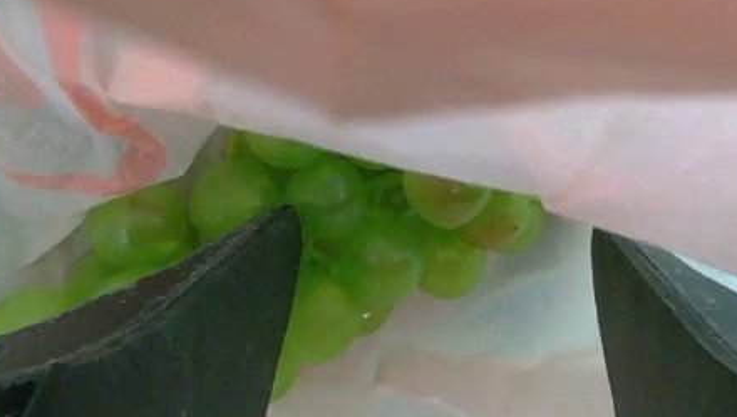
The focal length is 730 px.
Say whether the point at [392, 250] is located less than 10 inches from the camera that shot this.
Answer: Yes
What's the camera depth reading for the point at [387, 201]? Round it.
Answer: 7 inches
The point at [324, 211] — depth? Round it.
Answer: 7 inches
At what distance from the camera does the point at [381, 188] appear? Round it.
Answer: 7 inches
